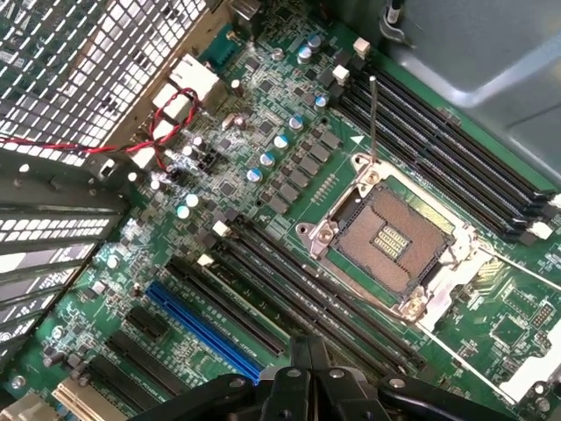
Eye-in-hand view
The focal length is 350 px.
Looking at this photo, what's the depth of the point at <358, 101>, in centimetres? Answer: ~21.3 cm
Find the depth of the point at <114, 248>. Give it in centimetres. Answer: ~22.5 cm
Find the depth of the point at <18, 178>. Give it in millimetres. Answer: ~146 mm
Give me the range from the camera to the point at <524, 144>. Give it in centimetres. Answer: ~20.3 cm
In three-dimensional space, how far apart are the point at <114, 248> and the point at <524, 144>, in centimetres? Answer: ~26.3 cm
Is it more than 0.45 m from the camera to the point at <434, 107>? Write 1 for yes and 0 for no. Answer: 0
